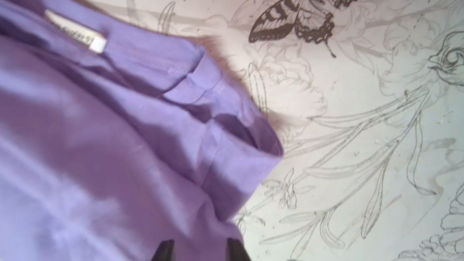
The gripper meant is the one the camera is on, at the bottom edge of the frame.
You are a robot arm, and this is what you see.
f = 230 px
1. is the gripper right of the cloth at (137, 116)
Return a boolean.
true
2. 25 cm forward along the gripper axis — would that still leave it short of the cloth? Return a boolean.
false
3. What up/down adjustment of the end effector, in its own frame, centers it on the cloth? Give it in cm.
up 0.9 cm
